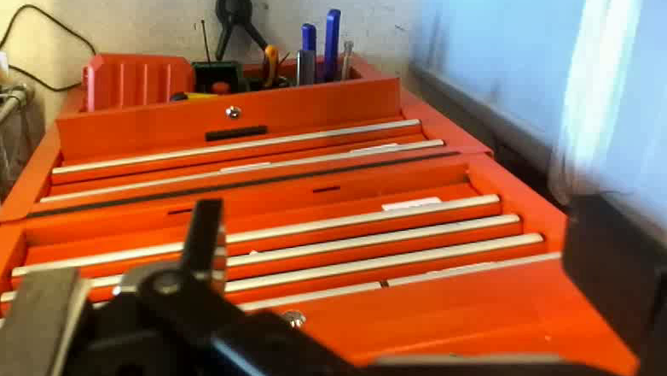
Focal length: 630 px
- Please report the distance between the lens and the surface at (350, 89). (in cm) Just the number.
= 100.1
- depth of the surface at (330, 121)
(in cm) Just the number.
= 100.4
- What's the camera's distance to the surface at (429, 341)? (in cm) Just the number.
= 49.3
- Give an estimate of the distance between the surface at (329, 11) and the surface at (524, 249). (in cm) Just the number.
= 88.6
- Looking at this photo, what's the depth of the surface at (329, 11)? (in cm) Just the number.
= 136.4
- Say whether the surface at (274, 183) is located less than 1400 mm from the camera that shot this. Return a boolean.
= True
